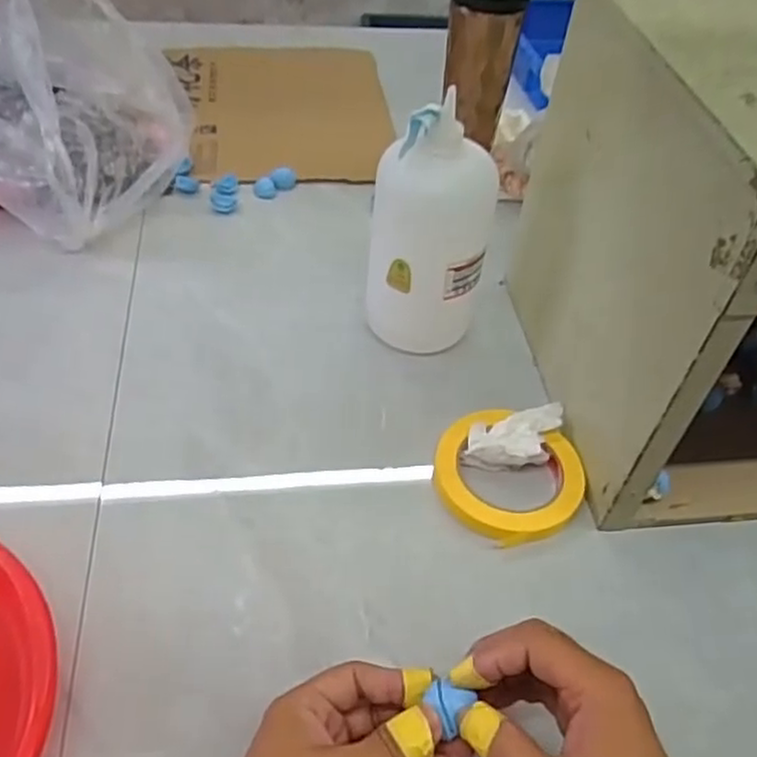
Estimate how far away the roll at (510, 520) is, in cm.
54.7
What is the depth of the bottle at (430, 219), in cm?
58.9
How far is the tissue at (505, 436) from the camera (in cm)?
56.5
